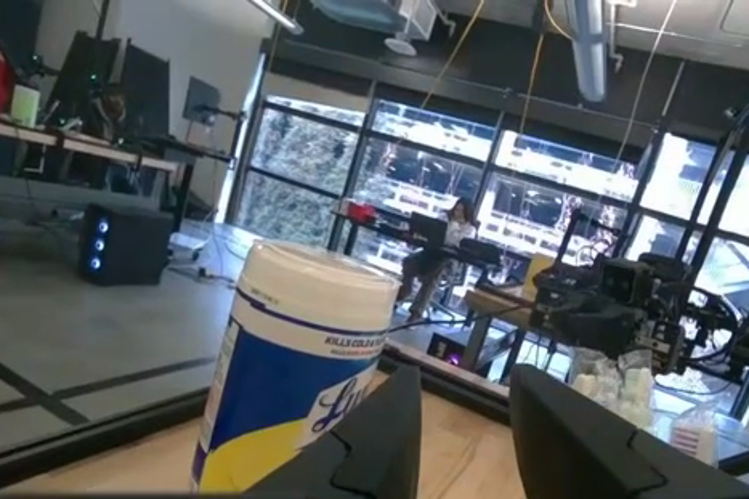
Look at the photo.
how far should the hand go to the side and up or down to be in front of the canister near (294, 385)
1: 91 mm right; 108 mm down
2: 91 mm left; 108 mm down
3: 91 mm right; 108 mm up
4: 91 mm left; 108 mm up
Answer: 2: 91 mm left; 108 mm down
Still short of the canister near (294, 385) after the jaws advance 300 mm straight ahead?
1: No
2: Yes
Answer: 1: No
